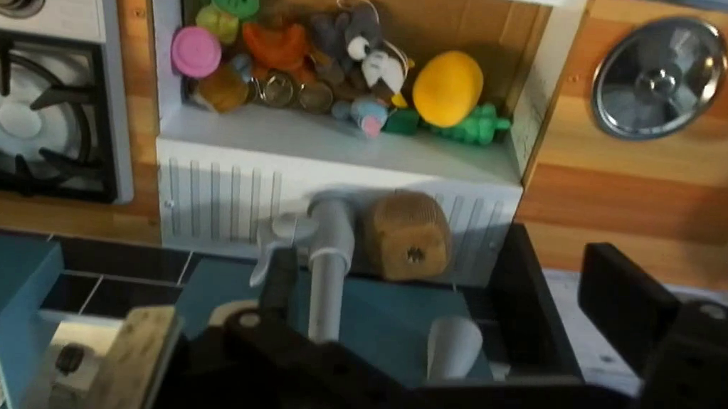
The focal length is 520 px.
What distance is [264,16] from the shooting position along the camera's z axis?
46.8 centimetres

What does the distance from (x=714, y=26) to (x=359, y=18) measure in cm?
27.1

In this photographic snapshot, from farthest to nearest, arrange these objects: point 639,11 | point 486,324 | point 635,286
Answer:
point 486,324
point 639,11
point 635,286

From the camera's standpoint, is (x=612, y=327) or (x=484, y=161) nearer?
(x=612, y=327)

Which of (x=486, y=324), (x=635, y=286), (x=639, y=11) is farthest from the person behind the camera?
(x=486, y=324)

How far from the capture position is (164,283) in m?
0.466

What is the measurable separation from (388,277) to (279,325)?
1.100ft

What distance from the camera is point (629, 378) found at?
42.1cm

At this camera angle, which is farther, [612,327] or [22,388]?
[22,388]

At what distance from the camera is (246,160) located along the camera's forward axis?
0.457 meters

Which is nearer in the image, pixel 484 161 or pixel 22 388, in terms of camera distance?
pixel 22 388

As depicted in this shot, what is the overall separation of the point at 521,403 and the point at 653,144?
1.329 feet

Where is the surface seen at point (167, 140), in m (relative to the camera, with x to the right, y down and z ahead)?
(-0.170, -0.055, 0.448)

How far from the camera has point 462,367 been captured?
350 millimetres

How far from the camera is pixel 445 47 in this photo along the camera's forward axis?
1.566ft

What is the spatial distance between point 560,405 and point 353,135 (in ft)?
1.370

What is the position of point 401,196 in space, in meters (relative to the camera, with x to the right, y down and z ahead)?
(0.032, -0.007, 0.458)

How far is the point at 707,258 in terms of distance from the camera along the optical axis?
49.0 cm

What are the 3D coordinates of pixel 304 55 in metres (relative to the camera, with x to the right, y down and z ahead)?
(-0.054, -0.135, 0.473)

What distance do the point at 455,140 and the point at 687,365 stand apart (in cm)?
42.3

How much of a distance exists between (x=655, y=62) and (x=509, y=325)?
23.8 centimetres

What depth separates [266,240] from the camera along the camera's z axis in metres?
0.439

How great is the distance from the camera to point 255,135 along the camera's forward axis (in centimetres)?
47.5
